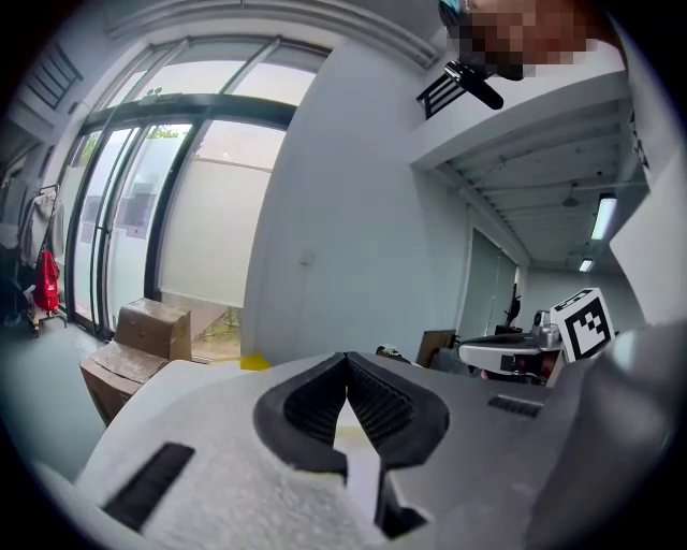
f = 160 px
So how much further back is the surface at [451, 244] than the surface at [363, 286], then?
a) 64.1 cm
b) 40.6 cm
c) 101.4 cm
b)
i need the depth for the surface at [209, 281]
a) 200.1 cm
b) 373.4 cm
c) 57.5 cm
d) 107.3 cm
d)
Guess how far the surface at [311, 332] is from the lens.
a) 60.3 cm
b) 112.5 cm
b)
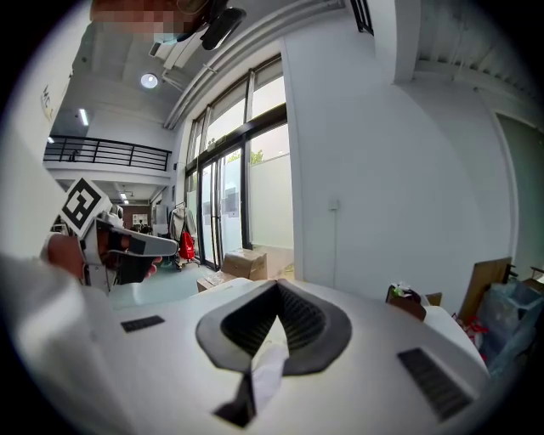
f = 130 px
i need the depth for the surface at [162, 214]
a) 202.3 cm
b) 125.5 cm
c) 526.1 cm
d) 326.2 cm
d)
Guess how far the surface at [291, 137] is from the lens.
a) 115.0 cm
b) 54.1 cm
a)
